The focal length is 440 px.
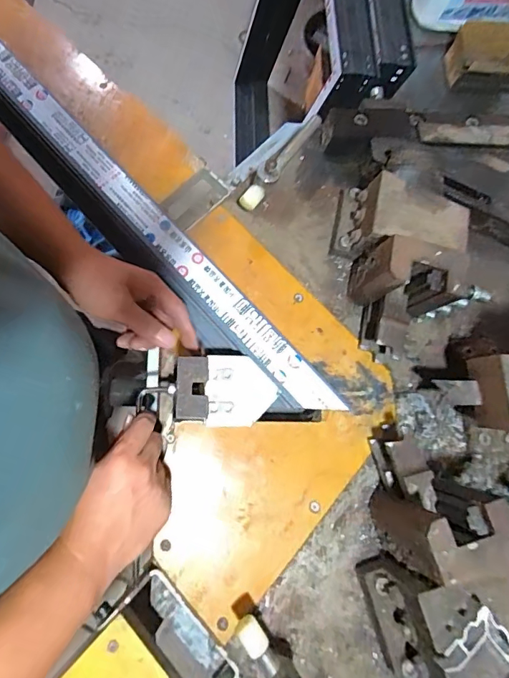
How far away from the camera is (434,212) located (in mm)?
519

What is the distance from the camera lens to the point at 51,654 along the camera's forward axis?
35.7cm

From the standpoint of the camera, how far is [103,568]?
0.391 meters

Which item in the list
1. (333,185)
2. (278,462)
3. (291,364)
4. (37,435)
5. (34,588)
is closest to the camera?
(37,435)

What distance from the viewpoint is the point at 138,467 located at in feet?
1.385

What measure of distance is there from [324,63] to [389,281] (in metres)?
1.347

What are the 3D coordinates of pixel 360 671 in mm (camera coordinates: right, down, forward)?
(96, 313, 531)

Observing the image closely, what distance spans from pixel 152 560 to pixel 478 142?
2.101 feet

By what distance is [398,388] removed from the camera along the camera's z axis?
0.578 metres

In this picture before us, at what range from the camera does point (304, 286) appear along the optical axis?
0.576 m

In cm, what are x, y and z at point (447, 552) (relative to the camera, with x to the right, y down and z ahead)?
(15.3, 16.3, 43.2)

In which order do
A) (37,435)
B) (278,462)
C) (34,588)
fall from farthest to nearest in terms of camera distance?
(278,462) → (34,588) → (37,435)

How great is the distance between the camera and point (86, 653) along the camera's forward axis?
0.483 m

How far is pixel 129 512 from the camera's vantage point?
411 mm

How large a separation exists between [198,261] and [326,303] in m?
0.182

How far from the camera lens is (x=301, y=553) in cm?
53.3

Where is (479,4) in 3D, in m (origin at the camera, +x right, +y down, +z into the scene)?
(0.417, -0.635, 0.775)

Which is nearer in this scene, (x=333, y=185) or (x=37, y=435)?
(x=37, y=435)

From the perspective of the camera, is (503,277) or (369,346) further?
(503,277)

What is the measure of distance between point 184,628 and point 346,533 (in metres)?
0.204

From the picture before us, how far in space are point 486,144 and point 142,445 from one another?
0.568 meters

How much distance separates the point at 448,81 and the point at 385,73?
0.183 metres

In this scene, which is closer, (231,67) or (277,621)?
(277,621)
